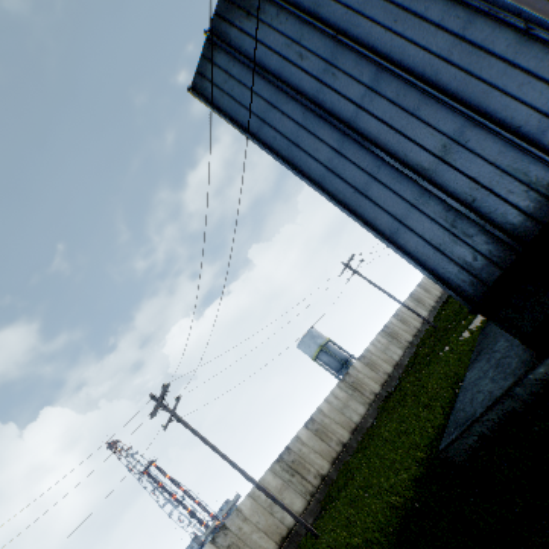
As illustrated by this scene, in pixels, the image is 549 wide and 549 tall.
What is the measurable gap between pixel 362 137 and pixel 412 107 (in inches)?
46.6

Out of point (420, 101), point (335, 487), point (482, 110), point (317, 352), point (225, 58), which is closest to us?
point (482, 110)

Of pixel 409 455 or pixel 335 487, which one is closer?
pixel 409 455

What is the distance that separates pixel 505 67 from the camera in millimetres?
9708

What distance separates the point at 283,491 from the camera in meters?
25.5

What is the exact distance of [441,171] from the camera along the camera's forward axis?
10517 millimetres

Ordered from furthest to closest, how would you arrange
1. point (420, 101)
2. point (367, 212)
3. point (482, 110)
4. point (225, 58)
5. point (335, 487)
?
point (335, 487), point (225, 58), point (367, 212), point (420, 101), point (482, 110)

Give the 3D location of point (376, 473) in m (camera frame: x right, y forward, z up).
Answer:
(3.83, 17.79, -7.57)

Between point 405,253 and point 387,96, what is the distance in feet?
10.7

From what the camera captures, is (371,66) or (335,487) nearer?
(371,66)

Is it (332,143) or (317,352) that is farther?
(317,352)

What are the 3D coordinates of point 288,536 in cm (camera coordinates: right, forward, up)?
(72, 2328, -1341)

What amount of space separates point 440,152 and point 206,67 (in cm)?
701

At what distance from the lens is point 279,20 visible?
12506 millimetres

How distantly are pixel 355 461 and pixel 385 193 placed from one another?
17.8 m

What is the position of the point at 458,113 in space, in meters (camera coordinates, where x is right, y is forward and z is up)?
(3.47, 10.25, 2.97)

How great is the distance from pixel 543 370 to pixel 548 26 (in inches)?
235

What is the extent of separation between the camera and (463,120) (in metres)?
10.2

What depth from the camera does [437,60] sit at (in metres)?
10.4

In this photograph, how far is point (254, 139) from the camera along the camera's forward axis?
522 inches

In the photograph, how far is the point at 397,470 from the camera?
48.4ft

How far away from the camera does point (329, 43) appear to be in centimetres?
1177

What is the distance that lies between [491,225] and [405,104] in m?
3.06
